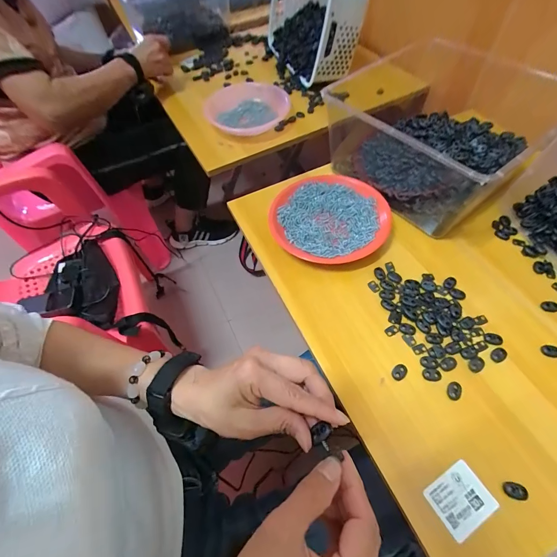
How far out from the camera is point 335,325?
1.390 feet

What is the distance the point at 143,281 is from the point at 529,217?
103.2 cm

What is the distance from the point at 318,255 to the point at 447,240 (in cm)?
21.4

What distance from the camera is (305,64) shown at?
75.8cm

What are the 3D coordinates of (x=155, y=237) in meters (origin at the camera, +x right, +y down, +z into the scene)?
(-0.368, -0.123, 0.913)

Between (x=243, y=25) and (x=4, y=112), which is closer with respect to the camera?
(x=4, y=112)

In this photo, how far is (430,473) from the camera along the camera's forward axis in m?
0.330

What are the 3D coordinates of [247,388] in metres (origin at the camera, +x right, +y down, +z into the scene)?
(-0.024, 0.086, 0.238)

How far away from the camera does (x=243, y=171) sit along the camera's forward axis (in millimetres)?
1120

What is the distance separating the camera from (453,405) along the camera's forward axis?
36.2 centimetres

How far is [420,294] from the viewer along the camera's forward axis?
437 millimetres

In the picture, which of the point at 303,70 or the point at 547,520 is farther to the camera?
the point at 303,70

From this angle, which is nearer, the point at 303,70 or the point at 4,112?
the point at 4,112

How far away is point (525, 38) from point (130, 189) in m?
0.927

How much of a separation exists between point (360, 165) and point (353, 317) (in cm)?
31.1

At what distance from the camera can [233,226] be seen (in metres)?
1.117

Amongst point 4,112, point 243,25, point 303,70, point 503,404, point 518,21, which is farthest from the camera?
point 243,25

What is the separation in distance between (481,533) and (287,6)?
1.098 m

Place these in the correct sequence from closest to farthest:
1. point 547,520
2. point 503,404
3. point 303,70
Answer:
1. point 547,520
2. point 503,404
3. point 303,70

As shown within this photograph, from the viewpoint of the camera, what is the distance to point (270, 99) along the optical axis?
2.456 feet

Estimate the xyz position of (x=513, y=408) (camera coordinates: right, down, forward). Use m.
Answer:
(0.278, 0.153, 0.360)

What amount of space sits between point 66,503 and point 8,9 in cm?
84.3

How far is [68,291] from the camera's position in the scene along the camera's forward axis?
667 mm
